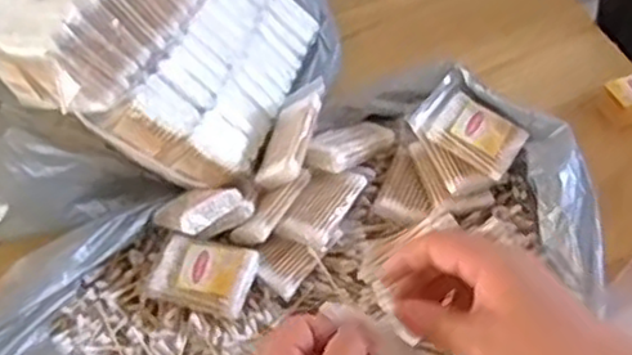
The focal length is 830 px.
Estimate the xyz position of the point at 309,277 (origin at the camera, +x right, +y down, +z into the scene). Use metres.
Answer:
(-0.004, 0.083, 0.689)

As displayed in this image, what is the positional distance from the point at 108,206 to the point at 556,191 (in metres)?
0.38

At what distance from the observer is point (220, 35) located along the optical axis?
0.73m

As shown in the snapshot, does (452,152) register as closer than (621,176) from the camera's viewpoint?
Yes

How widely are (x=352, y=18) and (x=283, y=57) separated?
288 millimetres

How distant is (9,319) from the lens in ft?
2.05

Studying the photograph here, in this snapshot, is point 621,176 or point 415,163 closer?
point 415,163

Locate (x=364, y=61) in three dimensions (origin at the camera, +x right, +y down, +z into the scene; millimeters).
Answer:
(64, -144, 1044)

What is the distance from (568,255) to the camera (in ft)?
2.01

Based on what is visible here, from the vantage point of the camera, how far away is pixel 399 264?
457mm

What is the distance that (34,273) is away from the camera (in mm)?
664

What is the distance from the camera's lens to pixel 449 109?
0.69 meters

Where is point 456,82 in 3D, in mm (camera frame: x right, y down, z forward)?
(121, -80, 704)

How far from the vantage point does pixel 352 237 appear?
701 millimetres

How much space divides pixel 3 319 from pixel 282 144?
25.0 cm

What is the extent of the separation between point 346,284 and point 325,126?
144 mm

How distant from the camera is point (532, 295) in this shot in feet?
1.35

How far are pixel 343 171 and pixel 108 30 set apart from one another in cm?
20.7

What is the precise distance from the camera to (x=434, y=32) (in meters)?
1.06

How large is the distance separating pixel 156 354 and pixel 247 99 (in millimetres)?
227
